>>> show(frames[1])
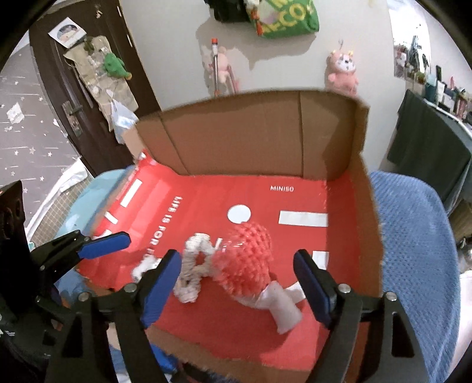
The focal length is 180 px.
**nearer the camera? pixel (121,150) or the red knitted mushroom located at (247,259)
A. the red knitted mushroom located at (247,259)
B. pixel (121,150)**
A.

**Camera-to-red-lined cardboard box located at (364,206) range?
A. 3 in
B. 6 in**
B.

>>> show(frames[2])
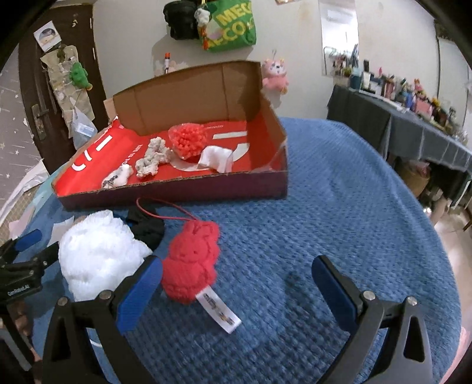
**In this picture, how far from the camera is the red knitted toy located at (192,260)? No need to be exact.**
5 in

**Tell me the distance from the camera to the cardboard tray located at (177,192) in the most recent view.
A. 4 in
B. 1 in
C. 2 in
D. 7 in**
D.

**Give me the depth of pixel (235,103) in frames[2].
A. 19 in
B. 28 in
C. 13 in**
C.

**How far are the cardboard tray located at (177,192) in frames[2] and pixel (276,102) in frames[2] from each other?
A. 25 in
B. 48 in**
B.

